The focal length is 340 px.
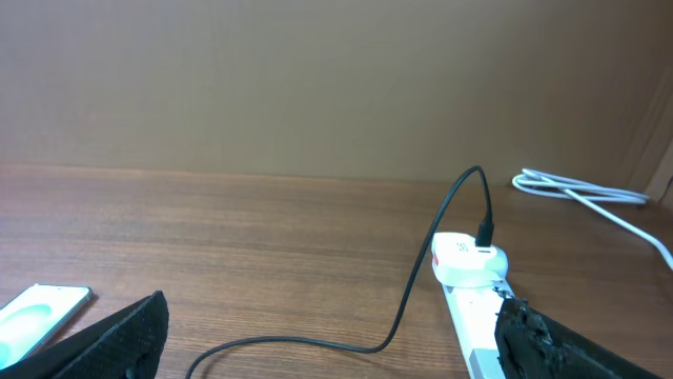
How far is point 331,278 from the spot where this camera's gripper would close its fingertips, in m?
0.300

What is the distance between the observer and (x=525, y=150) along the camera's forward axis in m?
0.609

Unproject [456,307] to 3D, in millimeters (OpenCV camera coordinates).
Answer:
(120, 115, 329)

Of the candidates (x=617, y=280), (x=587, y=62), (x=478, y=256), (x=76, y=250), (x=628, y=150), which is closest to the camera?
(x=478, y=256)

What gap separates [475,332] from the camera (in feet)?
0.961

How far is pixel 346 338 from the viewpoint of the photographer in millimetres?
312

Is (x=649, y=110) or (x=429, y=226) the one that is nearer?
(x=429, y=226)

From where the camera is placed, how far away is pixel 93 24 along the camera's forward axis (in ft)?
1.789

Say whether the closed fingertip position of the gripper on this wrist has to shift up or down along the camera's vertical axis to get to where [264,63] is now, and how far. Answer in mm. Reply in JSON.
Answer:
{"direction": "up", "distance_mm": 241}

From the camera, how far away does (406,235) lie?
1.548 feet

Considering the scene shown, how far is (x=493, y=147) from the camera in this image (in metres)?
0.610

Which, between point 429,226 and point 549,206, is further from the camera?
point 549,206

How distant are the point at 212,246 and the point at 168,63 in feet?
1.102

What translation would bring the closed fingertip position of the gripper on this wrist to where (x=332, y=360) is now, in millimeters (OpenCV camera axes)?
(0, 113, 197)

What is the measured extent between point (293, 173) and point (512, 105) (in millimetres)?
401

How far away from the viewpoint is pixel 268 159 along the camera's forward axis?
25.09 inches

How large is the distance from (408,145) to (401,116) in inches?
2.23

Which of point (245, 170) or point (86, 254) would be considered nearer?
point (86, 254)

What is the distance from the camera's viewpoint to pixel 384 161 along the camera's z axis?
2.065ft

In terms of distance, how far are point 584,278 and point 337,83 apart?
17.30 inches

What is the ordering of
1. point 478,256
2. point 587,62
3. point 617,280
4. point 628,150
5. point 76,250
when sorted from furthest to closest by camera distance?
point 628,150 > point 587,62 > point 76,250 > point 617,280 > point 478,256

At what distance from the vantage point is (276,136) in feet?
2.024

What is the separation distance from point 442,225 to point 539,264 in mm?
131

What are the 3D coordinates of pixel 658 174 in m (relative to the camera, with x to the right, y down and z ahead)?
(0.580, -0.026, 0.602)

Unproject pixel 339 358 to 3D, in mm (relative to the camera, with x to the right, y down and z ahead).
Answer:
(5, 147, 294)

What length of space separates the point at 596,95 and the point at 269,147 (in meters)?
0.564

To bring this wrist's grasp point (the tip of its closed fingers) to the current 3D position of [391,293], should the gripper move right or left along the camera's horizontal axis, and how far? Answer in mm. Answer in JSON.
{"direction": "right", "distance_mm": 64}
